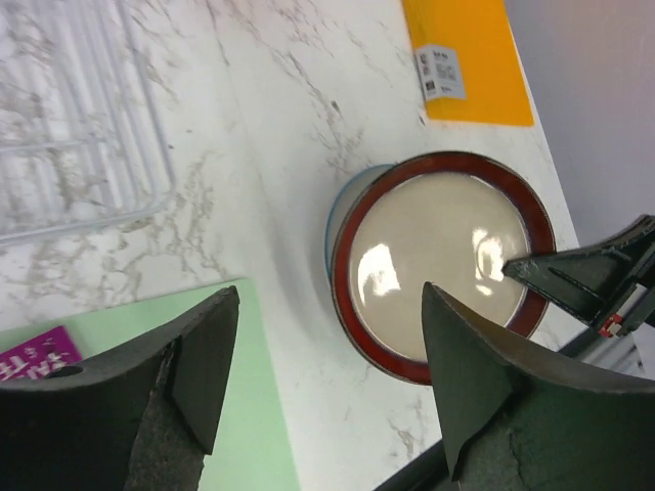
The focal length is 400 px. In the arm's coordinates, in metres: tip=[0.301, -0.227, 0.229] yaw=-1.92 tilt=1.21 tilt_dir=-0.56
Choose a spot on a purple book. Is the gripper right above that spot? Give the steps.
Purple book: at (48, 352)
Where the gripper would land: (202, 330)
Gap right in the image: about -0.101 m
Gap up in the image: about -0.019 m
Image right, in the arm's axes = (cos(yaw), sin(yaw)) = (cos(-1.92), sin(-1.92)) = (-0.342, -0.940)
Image up, in the arm's axes = (-sin(yaw), cos(yaw)) = (0.940, -0.342)
Move = gap right * image right + gap up * image up = -0.101 * (-0.342, -0.940) + (-0.019) * (0.940, -0.342) = (0.017, 0.101) m
Target = tip + move = (0.301, -0.227) + (0.017, 0.101) = (0.318, -0.126) m
Distance to move = sqrt(0.017^2 + 0.101^2) = 0.102 m
Lined up (within 0.02 m)? 0.102 >= 0.02, so no
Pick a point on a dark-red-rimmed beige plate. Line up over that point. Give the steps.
Dark-red-rimmed beige plate: at (442, 217)
Where the gripper would land: (202, 330)
Gap right in the image: about 0.176 m
Gap up in the image: about 0.098 m
Image right, in the arm's axes = (cos(yaw), sin(yaw)) = (cos(-1.92), sin(-1.92)) = (-0.342, -0.940)
Image up, in the arm's axes = (-sin(yaw), cos(yaw)) = (0.940, -0.342)
Move = gap right * image right + gap up * image up = 0.176 * (-0.342, -0.940) + 0.098 * (0.940, -0.342) = (0.032, -0.199) m
Target = tip + move = (0.301, -0.227) + (0.032, -0.199) = (0.333, -0.426) m
Distance to move = sqrt(0.032^2 + (-0.199)^2) = 0.202 m
Lined up to begin with (within 0.02 m)? 0.202 >= 0.02, so no
